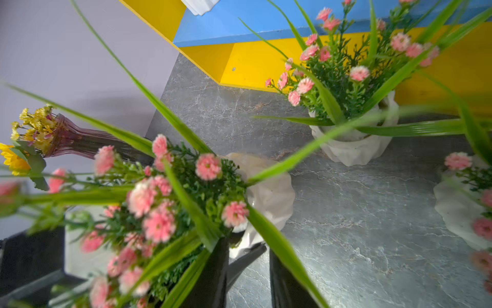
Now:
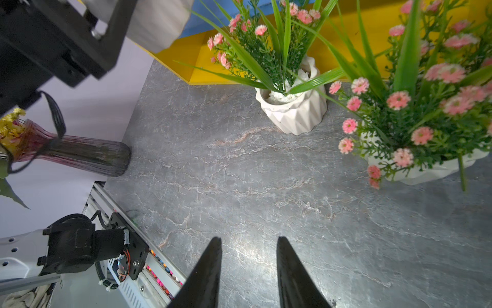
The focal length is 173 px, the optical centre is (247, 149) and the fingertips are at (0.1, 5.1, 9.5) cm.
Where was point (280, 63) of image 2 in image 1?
[364, 106]
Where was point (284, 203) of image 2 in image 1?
[327, 241]
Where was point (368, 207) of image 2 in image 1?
[438, 273]
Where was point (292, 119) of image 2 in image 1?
[353, 157]
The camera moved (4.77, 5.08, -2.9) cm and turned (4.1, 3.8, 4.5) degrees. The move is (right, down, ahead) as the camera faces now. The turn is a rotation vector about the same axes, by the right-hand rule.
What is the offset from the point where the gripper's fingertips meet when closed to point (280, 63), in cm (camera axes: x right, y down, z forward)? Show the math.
In image 1: (364, 106)
Lens distortion: small
Corrected for the turn = (364, 106) rotated by (-4.1, -3.8, -4.5) degrees = (343, 112)
Disparity in x = 343 − 280 = 63 px
Pixels from centre = 343 − 247 = 96 px
Depth = (focal length × move right − pixels from centre × move ahead) ÷ disparity = (173 × 4.77 − 96 × (-2.9)) ÷ 63 = (825.21 − (-278.4)) ÷ 63 = 1103.61 ÷ 63 = 17.5 cm
Right of the camera ≈ 3.3 cm
Down from the camera ≈ -8.1 cm
Offset = (right, down, depth) − fingertips = (3.3, -8.1, 17.5) − (0.1, 5.1, 9.5) = (3.2, -13.2, 8.0) cm
Between the fingers? no
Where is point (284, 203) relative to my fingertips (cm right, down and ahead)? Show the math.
In image 1: (327, 241)
Lens distortion: small
Corrected for the turn = (327, 241) rotated by (-4.1, -3.8, -4.5) degrees = (324, 248)
Disparity in y = 248 − 203 = 45 px
Pixels from centre = 248 − 149 = 99 px
Depth = (focal length × move down − pixels from centre × move ahead) ÷ disparity = (173 × 5.08 − 99 × (-2.9)) ÷ 45 = (878.84 − (-287.1)) ÷ 45 = 1165.94 ÷ 45 = 25.9 cm
Right of the camera ≈ 5.6 cm
Down from the camera ≈ 7.5 cm
Offset = (right, down, depth) − fingertips = (5.6, 7.5, 25.9) − (0.1, 5.1, 9.5) = (5.5, 2.4, 16.4) cm
Between the fingers? no
